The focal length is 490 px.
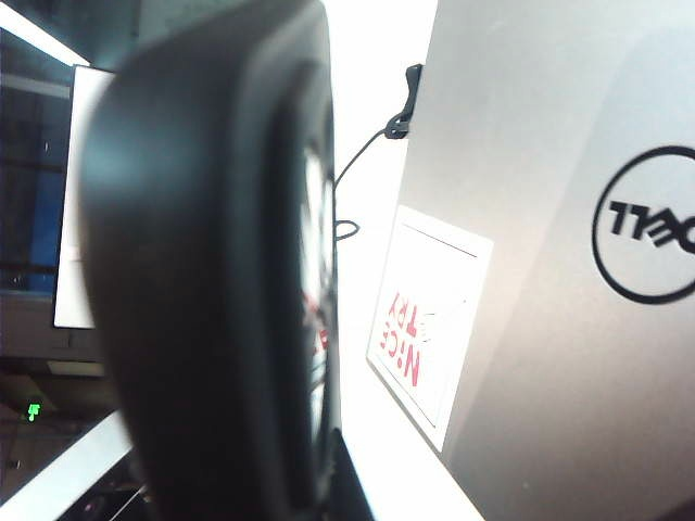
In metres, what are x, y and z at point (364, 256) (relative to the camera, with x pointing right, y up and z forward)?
(0.008, 0.002, 0.373)

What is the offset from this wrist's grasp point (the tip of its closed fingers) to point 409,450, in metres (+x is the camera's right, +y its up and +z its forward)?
(0.039, -0.067, 0.174)

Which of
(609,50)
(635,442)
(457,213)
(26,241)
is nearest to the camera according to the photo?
(635,442)

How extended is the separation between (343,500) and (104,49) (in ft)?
14.145

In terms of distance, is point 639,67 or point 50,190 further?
point 50,190

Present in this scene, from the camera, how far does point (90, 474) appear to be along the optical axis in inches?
7.04

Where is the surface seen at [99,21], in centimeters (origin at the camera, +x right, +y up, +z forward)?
(-185.4, 173.4, 361.0)

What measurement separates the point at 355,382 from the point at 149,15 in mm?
3513

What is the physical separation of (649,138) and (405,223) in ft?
0.467

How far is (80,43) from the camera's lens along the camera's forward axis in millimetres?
3635

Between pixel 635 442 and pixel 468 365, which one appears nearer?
pixel 635 442

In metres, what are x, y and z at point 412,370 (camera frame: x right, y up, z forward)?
(0.028, -0.054, 0.237)

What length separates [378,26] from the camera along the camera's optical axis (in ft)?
1.331

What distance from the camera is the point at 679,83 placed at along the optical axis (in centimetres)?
12.4

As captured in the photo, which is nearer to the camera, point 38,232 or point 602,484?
point 602,484

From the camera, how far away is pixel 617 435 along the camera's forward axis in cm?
12.9

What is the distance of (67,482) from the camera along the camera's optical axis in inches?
6.91

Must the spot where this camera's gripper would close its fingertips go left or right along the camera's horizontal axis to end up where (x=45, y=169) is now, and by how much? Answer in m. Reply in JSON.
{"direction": "left", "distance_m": 2.421}

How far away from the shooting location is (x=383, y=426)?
30.4 cm

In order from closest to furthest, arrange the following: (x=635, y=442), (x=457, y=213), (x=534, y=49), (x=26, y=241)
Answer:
(x=635, y=442) < (x=534, y=49) < (x=457, y=213) < (x=26, y=241)

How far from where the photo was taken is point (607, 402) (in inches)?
5.25

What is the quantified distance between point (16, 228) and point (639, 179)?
4.626 m

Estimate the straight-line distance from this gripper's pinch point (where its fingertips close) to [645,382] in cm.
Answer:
8.7

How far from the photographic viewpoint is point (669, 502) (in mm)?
114

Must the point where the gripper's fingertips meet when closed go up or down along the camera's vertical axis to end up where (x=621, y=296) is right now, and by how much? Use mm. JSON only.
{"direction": "up", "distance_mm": 27}

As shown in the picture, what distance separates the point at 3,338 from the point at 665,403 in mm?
3951

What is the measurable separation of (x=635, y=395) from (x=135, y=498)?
0.581ft
